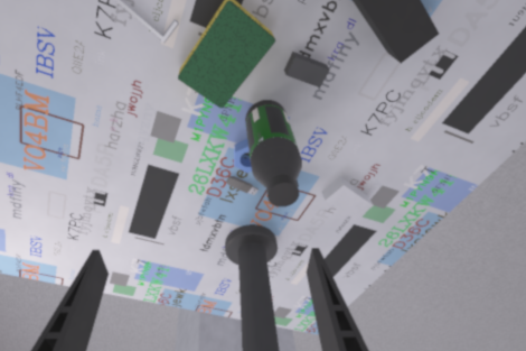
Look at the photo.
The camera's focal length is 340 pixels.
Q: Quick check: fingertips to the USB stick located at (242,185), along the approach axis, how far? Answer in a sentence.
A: In the gripper's forward direction, the gap from the tips to the USB stick located at (242,185) measures 0.294 meters.
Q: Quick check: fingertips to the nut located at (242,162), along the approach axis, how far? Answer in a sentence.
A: In the gripper's forward direction, the gap from the tips to the nut located at (242,162) measures 0.290 meters.
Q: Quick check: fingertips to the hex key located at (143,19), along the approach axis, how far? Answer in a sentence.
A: In the gripper's forward direction, the gap from the tips to the hex key located at (143,19) measures 0.300 meters.
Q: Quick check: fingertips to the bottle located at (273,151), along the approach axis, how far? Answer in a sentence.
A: In the gripper's forward direction, the gap from the tips to the bottle located at (273,151) measures 0.190 meters.
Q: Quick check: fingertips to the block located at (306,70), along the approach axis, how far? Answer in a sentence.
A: In the gripper's forward direction, the gap from the tips to the block located at (306,70) measures 0.288 meters.
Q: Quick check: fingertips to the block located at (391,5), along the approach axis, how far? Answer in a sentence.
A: In the gripper's forward direction, the gap from the tips to the block located at (391,5) measures 0.273 meters.
